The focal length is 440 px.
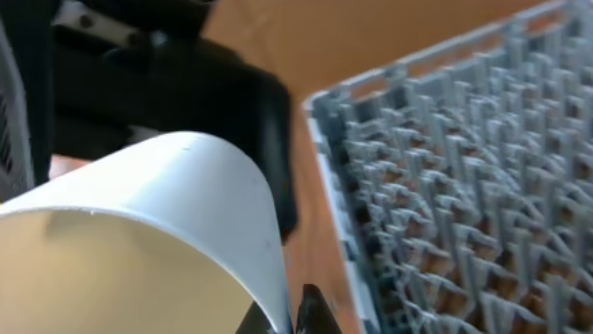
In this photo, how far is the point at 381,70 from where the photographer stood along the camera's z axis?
706 mm

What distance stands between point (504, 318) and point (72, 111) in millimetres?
428

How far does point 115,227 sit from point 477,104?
2.142 ft

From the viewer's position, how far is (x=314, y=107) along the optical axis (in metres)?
0.70

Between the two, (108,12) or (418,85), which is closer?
(108,12)

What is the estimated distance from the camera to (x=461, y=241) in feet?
1.68

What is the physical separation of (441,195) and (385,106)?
0.21 m

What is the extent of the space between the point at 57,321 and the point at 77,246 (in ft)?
0.06

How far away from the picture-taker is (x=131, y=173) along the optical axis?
3.64 inches

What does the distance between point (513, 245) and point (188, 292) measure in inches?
17.81

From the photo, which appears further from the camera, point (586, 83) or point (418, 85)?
point (418, 85)

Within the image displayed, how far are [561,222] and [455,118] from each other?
0.24 meters

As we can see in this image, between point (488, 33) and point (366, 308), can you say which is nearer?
point (366, 308)

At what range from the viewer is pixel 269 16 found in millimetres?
834

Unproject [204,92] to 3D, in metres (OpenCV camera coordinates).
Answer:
(-0.042, -0.034, 0.198)

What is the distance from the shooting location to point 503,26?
0.68 meters

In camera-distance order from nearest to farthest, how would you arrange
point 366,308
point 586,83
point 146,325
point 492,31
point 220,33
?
point 146,325
point 366,308
point 586,83
point 492,31
point 220,33

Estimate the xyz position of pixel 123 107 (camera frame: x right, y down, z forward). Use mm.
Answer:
(-75, -26, 186)

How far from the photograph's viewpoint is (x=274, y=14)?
833mm

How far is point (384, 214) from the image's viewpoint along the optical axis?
585 mm

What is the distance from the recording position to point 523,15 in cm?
68.0

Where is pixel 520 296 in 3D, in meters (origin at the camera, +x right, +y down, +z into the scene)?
(0.223, 0.129, 0.443)

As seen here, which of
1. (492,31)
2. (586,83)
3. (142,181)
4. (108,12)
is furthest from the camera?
(492,31)
